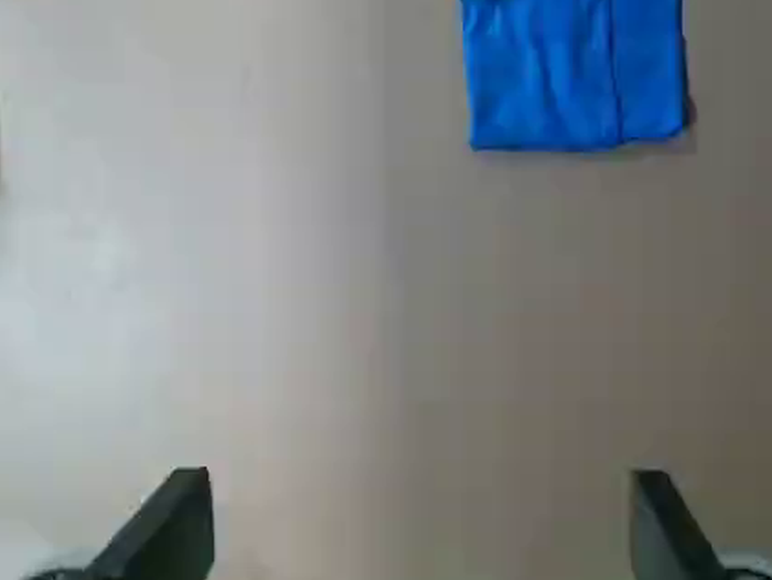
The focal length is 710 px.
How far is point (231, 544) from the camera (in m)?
0.642
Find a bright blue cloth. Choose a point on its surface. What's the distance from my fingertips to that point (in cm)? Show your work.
Where the fingertips would meet: pixel (426, 476), depth: about 15.6 cm
Bright blue cloth: pixel (575, 50), depth: about 55.4 cm
Ahead = object depth - fingertip depth = 55.4 - 15.6 = 39.8 cm
Right of the fingertips: about 9.5 cm
Down from the fingertips: about -19.4 cm
Straight-line distance = sqrt(ahead^2 + right^2 + down^2) = sqrt(39.8^2 + 9.5^2 + (-19.4)^2) = 45.3 cm
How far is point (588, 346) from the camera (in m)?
0.602
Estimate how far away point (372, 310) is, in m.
0.602
